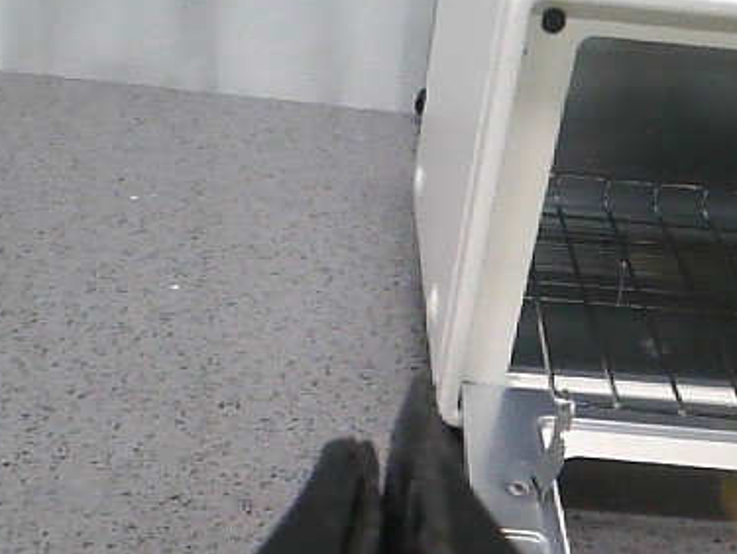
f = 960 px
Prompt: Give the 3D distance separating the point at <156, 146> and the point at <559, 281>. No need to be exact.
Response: 12 in

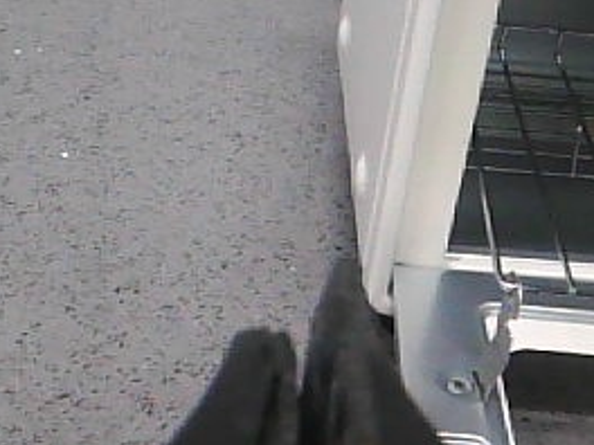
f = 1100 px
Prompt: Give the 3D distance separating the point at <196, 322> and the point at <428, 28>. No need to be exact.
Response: 6 in

